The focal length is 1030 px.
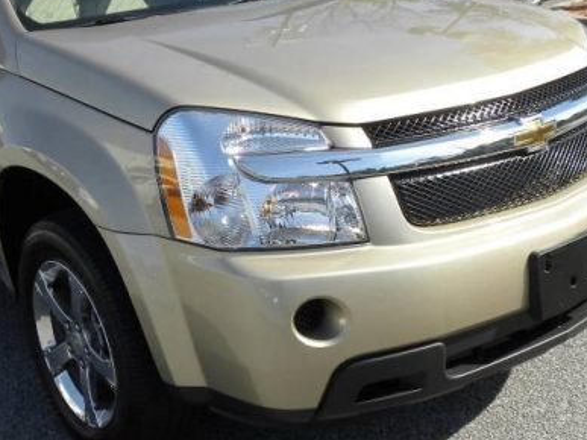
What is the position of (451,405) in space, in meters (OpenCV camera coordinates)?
(0.53, 0.63, 3.53)

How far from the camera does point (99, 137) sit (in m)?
2.89

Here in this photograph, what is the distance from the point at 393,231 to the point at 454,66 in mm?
558

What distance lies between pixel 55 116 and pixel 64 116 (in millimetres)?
51

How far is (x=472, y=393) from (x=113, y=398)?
125 centimetres

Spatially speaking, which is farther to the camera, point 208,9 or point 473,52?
point 208,9

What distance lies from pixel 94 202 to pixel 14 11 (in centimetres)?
98

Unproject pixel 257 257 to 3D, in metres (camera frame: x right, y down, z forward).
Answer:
(-0.09, 0.09, 2.61)

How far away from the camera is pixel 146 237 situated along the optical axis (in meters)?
2.74

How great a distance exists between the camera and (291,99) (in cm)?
273

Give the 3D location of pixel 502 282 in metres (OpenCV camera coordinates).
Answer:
(0.55, 0.17, 2.76)

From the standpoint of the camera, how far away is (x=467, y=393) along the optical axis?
3.61 m

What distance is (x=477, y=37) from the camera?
3191 millimetres

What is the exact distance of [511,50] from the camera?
10.2 feet

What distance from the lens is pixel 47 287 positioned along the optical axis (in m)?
3.33

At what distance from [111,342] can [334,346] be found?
72 centimetres

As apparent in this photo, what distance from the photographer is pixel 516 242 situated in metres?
2.77

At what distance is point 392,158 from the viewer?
2.67 m

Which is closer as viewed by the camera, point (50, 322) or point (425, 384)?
point (425, 384)

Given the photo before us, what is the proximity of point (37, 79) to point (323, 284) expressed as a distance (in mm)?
1235
